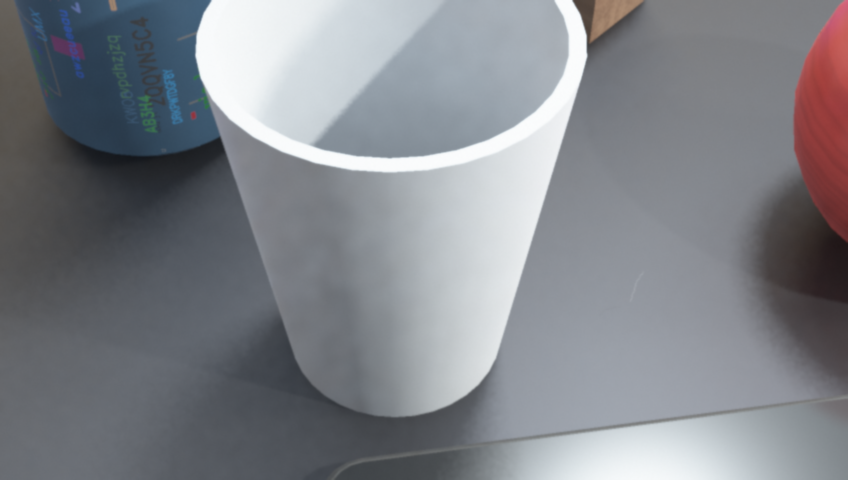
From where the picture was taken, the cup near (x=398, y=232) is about 20.7 centimeters away.
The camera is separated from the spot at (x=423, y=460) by 24.8 centimeters.
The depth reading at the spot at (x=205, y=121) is 31.0 centimeters.
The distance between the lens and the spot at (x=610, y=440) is 25.2 centimeters.
